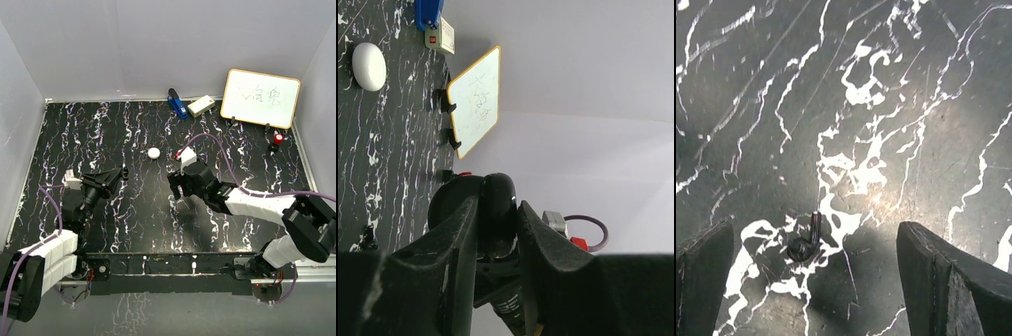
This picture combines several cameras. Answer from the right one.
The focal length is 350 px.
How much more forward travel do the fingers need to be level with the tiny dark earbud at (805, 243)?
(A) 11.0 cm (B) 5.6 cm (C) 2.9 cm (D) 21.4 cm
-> C
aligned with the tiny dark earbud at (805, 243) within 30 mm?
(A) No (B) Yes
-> A
